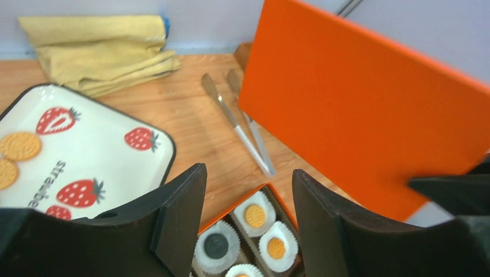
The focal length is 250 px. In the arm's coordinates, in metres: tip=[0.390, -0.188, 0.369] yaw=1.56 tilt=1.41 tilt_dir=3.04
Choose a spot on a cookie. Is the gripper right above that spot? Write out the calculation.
Cookie: at (21, 146)
Spot straight below the gripper: (155, 240)
Error right in the picture ≈ -0.226 m
Error up in the picture ≈ 0.115 m
Picture right, in the arm's axes = (cos(yaw), sin(yaw)) = (cos(1.56), sin(1.56)) = (0.011, 1.000)
Picture up, in the arm's axes = (-sin(yaw), cos(yaw)) = (-1.000, 0.011)
Move = error right · picture right + error up · picture up = -0.226 · (0.011, 1.000) + 0.115 · (-1.000, 0.011) = (-0.117, -0.225) m
New position = tip + move = (0.390, -0.188) + (-0.117, -0.225) = (0.273, -0.413) m
Length of the move = √((-0.117)² + (-0.225)²) = 0.254 m
Lined up (within 0.02 m)? 0.254 ≥ 0.02, so no
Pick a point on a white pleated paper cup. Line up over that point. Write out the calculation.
White pleated paper cup: at (259, 200)
Spot straight below the gripper: (155, 240)
Error right in the picture ≈ 0.199 m
Error up in the picture ≈ 0.096 m
Picture right, in the arm's axes = (cos(yaw), sin(yaw)) = (cos(1.56), sin(1.56)) = (0.011, 1.000)
Picture up, in the arm's axes = (-sin(yaw), cos(yaw)) = (-1.000, 0.011)
Move = error right · picture right + error up · picture up = 0.199 · (0.011, 1.000) + 0.096 · (-1.000, 0.011) = (-0.094, 0.200) m
New position = tip + move = (0.390, -0.188) + (-0.094, 0.200) = (0.296, 0.012) m
Length of the move = √((-0.094)² + 0.200²) = 0.221 m
Lined up before the move (within 0.02 m)? 0.221 ≥ 0.02, so no
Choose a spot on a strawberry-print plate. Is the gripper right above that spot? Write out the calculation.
Strawberry-print plate: at (103, 161)
Spot straight below the gripper: (155, 240)
Error right in the picture ≈ -0.114 m
Error up in the picture ≈ 0.120 m
Picture right, in the arm's axes = (cos(yaw), sin(yaw)) = (cos(1.56), sin(1.56)) = (0.011, 1.000)
Picture up, in the arm's axes = (-sin(yaw), cos(yaw)) = (-1.000, 0.011)
Move = error right · picture right + error up · picture up = -0.114 · (0.011, 1.000) + 0.120 · (-1.000, 0.011) = (-0.121, -0.113) m
New position = tip + move = (0.390, -0.188) + (-0.121, -0.113) = (0.269, -0.301) m
Length of the move = √((-0.121)² + (-0.113)²) = 0.166 m
Lined up (within 0.02 m)? 0.166 ≥ 0.02, so no
